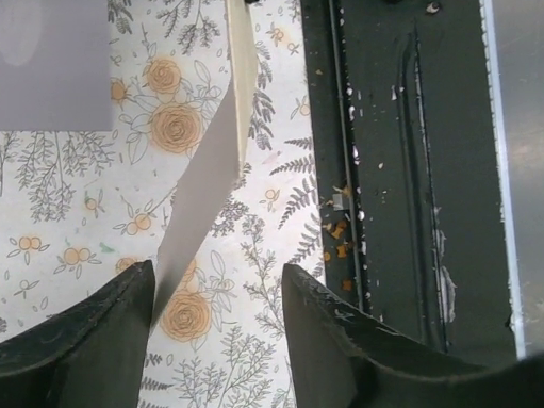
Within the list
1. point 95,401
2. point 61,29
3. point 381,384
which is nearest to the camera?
point 381,384

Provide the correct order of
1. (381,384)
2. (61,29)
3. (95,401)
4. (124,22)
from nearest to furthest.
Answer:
(381,384) → (95,401) → (61,29) → (124,22)

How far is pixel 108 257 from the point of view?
0.34 m

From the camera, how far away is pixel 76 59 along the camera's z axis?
32.9 cm

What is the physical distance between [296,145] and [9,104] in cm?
22.4

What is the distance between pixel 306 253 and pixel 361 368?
0.991 feet

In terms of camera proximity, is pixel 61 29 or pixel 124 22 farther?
pixel 124 22

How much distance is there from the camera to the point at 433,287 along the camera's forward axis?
15.11 inches

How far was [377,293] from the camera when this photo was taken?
37.7 centimetres

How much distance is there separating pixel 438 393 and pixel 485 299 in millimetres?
382

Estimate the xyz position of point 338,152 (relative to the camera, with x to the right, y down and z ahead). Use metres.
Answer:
(0.053, -0.042, 0.389)

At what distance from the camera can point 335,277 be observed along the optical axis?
1.242ft

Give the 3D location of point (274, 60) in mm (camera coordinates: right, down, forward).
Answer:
(0, -114, 371)

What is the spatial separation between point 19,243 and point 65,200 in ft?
0.16

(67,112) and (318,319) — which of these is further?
(67,112)

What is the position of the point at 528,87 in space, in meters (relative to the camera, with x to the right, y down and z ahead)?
(0.211, -0.096, 0.407)

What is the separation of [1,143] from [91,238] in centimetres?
10.0

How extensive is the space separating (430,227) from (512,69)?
0.15 metres

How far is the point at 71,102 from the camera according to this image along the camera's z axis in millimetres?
336

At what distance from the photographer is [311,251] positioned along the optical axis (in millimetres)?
370

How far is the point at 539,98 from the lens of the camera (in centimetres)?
40.8

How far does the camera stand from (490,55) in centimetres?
40.2

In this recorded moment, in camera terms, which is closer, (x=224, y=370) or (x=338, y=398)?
(x=338, y=398)
